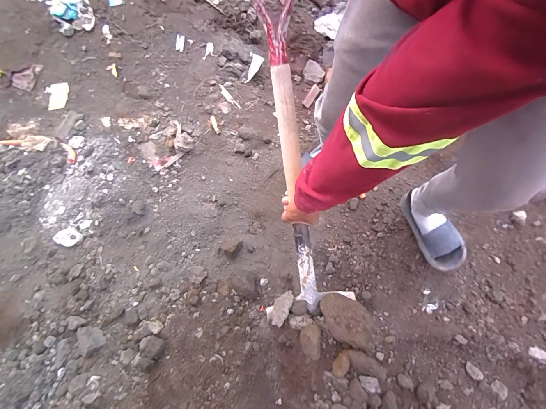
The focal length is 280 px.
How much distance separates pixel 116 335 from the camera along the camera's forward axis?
87.9 cm

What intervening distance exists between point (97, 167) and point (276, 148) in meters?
0.673

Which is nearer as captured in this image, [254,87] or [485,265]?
[485,265]

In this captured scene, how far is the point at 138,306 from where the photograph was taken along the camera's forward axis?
907 mm

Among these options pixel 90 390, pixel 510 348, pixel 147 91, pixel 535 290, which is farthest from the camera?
pixel 147 91

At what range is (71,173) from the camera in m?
1.036

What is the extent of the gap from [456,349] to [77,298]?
1.241 metres

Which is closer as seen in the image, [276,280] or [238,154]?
[276,280]

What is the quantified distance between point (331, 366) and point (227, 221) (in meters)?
0.561

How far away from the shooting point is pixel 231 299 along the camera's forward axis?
92.1 cm

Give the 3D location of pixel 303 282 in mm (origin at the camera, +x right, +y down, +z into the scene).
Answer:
(71, 183, 646)

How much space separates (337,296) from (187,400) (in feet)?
1.685

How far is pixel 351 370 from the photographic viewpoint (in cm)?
60.5

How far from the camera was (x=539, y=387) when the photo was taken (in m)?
0.870

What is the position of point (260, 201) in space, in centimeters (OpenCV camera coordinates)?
(-4.4, -1.3, 100.9)

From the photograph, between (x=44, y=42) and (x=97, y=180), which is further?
(x=44, y=42)

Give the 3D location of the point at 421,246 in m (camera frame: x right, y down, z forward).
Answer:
(0.494, 0.140, 0.921)

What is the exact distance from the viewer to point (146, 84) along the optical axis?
115.7 cm

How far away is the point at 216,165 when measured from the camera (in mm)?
1046

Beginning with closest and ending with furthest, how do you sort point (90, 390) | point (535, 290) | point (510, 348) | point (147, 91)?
1. point (90, 390)
2. point (510, 348)
3. point (535, 290)
4. point (147, 91)

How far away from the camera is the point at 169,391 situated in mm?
771

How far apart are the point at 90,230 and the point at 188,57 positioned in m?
0.801

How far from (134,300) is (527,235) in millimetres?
1389
